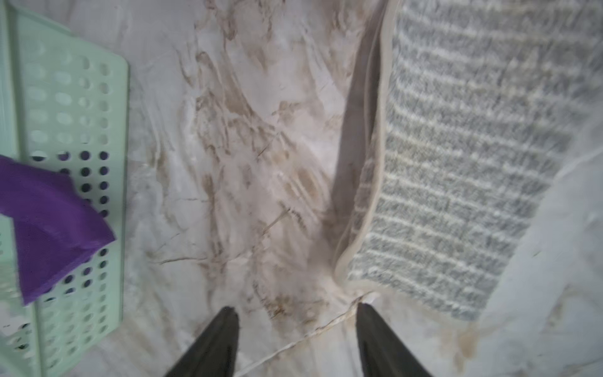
- After spinning the image a full circle, would the grey dishcloth lie left or right of centre? Return JSON.
- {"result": "right"}
- From the camera's point of view, which way should the gripper move to get away from the grey dishcloth, left or right? Return JSON.
- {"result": "left"}
- If one sentence says the mint green basket near (x=63, y=80) is not left of centre and another says the mint green basket near (x=63, y=80) is not right of centre, which sentence is correct, the second or the first? Return JSON.
- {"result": "the second"}
- If we cropped this photo down to only its left half, would the part of the purple cloth near (x=61, y=231) still be in it? Return JSON.
- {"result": "yes"}
